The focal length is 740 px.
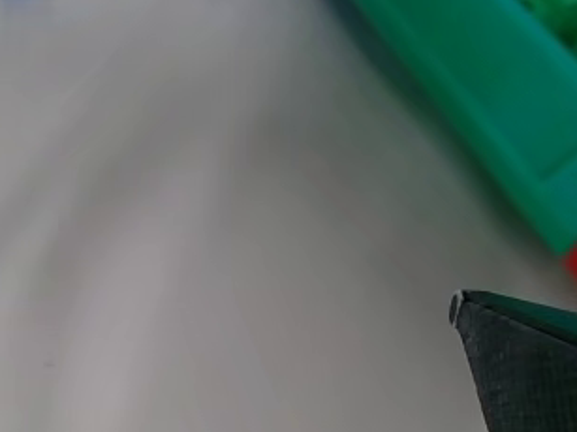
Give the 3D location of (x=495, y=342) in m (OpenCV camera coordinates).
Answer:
(0.026, 0.016, 0.098)

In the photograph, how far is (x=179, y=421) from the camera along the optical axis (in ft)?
0.559

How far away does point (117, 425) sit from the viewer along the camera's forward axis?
0.167 m

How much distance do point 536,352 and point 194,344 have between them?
0.110 meters

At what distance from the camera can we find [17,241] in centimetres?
19.0

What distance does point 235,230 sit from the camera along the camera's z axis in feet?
0.681

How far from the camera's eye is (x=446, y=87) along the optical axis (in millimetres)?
205

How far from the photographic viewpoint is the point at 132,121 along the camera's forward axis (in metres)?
0.226

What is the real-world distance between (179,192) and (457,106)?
0.256ft

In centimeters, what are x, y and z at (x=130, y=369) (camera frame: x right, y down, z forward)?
(-3.9, 3.8, 17.7)

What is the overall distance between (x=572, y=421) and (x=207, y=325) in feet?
0.389

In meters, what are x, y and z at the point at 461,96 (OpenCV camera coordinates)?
(0.043, -0.030, 0.202)

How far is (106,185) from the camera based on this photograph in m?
0.208

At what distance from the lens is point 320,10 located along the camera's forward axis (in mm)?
273

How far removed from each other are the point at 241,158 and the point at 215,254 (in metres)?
0.036

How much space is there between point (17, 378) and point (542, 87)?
143 mm

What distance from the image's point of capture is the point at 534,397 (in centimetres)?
8.7
